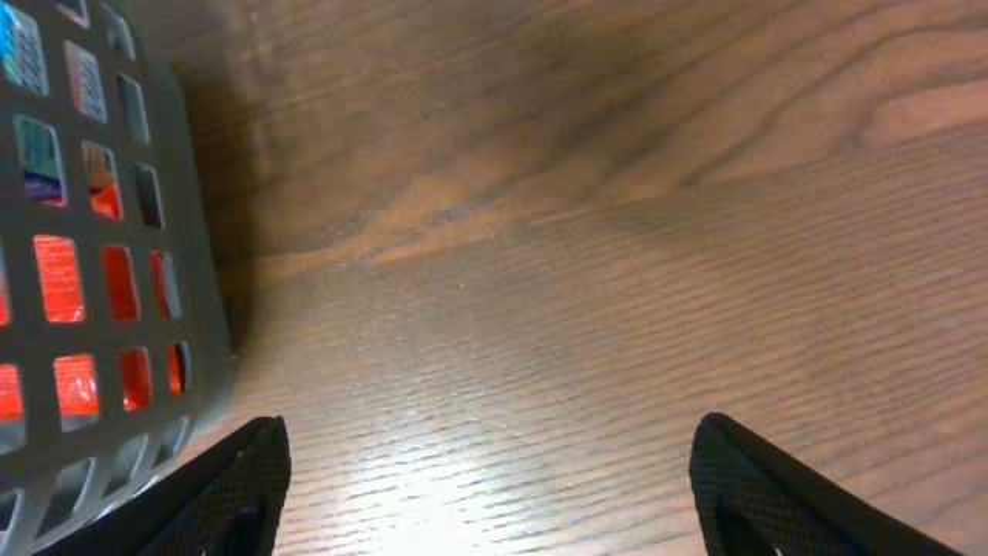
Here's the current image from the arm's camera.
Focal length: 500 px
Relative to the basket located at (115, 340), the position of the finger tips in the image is lower.
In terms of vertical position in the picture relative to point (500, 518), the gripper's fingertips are further up.
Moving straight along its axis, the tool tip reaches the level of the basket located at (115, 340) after 6 cm.
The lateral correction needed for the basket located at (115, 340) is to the left.
